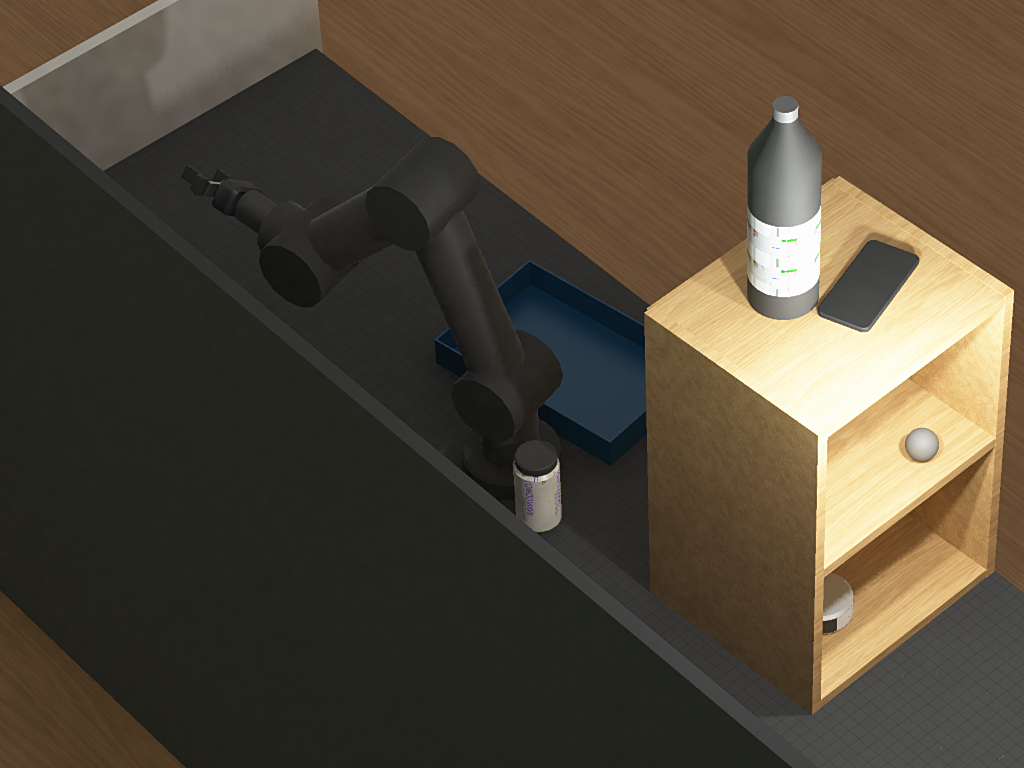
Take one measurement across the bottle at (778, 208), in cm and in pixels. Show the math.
Actual size ~ 8.7 cm
Endpoints: (747, 208), (820, 208)
Apparent size = 820 - 747 = 73 px
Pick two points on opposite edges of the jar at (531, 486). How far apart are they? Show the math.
Actual size ~ 5.9 cm
Endpoints: (514, 487), (559, 485)
Apparent size = sqrt((559 - 514)**2 + (487 - 485)**2) = 45 px
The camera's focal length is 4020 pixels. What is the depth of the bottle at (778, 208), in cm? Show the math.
Depth = focal length * actual size / apparent size = 4020 * 8.7 / 73 = 479.1 cm
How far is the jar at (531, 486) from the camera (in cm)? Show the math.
Depth = focal length * actual size / apparent size = 4020 * 5.9 / 45 = 527.1 cm
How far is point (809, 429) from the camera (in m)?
4.752
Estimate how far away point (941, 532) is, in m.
5.287
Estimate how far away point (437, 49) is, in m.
6.998
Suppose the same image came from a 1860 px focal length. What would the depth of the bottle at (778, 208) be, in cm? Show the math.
Depth = focal length * actual size / apparent size = 1860 * 8.7 / 73 = 221.7 cm
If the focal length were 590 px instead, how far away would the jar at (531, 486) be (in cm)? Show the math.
Depth = focal length * actual size / apparent size = 590 * 5.9 / 45 = 77.4 cm
